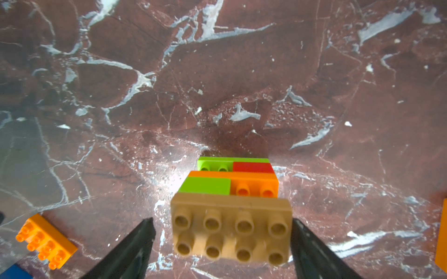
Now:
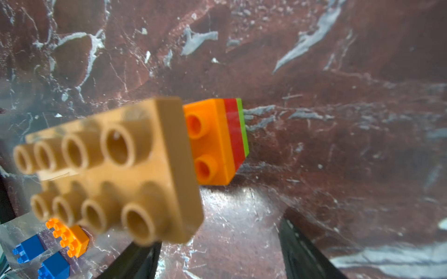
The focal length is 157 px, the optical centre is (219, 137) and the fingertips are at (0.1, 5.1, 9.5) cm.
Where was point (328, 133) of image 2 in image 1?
[311, 187]
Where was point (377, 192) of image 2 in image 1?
[326, 218]
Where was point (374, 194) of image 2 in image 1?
[325, 219]
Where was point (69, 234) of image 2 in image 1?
[55, 245]
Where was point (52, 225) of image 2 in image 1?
[27, 238]
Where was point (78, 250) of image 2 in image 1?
[64, 261]
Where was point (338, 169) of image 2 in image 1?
[311, 206]
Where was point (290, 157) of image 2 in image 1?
[288, 197]
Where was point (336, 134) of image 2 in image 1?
[314, 188]
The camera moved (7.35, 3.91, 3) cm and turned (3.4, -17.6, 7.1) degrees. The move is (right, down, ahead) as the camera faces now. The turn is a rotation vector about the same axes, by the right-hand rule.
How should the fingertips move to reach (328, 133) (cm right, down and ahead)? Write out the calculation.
Same point in image 1: (311, 187)
Lens distortion: small
With the camera's turn undone = (311, 187) rotated by (-3.4, 17.6, -7.1) degrees = (406, 195)
Parallax in x = 406 - 328 = 78 px
Pixels from centre = 406 - 219 = 187 px
Depth = (focal length * move right - pixels from centre * move ahead) / parallax = (157 * 7.35 - 187 * 3) / 78 = (1153.95 - 561) / 78 = 592.95 / 78 = 7.6 cm
Right of the camera = (x - centre x) * depth / focal length = (328 - 219) * 7.6 / 157 = 5.3 cm
Down from the camera = (y - centre y) * depth / focal length = (133 - 137) * 7.6 / 157 = -0.2 cm
From the fingertips = (right, down, depth) - fingertips = (5.3, -0.2, 7.6) - (0.1, 5.1, 9.5) = (5.2, -5.3, -1.9) cm
If I closed now, would that point be between the fingertips? no
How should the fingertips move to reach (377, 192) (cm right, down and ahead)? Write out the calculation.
Same point in image 1: (326, 218)
Lens distortion: small
With the camera's turn undone = (326, 218) rotated by (-3.4, 17.6, -7.1) degrees = (442, 239)
Parallax in x = 442 - 377 = 65 px
Pixels from centre = 442 - 219 = 223 px
Depth = (focal length * move right - pixels from centre * move ahead) / parallax = (157 * 7.35 - 223 * 3) / 65 = (1153.95 - 669) / 65 = 484.95 / 65 = 7.5 cm
Right of the camera ~ 7.5 cm
Down from the camera ~ 2.4 cm
From the fingertips = (right, down, depth) - fingertips = (7.5, 2.4, 7.5) - (0.1, 5.1, 9.5) = (7.4, -2.7, -2.0) cm
If I closed now, would that point be between the fingertips? no
